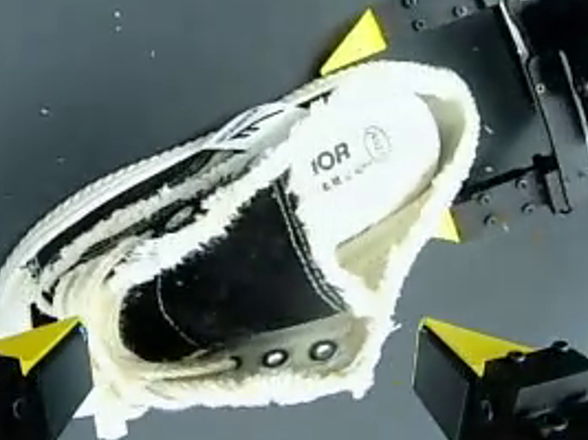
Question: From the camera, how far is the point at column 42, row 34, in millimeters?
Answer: 196 millimeters

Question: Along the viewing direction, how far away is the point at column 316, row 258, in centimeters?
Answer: 14.0 centimeters

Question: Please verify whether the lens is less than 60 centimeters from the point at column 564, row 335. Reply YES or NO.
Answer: YES

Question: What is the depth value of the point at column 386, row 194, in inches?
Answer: 8.5 inches

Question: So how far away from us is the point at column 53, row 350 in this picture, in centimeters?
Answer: 8.7 centimeters

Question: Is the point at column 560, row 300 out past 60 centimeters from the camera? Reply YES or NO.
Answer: NO

